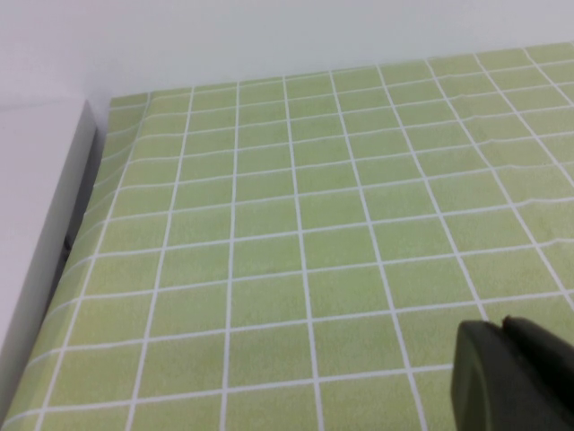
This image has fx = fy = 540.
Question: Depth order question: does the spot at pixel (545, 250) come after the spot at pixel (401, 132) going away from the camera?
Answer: Nope

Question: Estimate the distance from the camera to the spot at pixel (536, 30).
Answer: Approximately 58.9 cm

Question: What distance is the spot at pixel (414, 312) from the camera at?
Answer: Approximately 34.2 cm

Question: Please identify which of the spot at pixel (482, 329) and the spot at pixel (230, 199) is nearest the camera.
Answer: The spot at pixel (482, 329)

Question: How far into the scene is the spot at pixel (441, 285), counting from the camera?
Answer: Approximately 35.5 cm

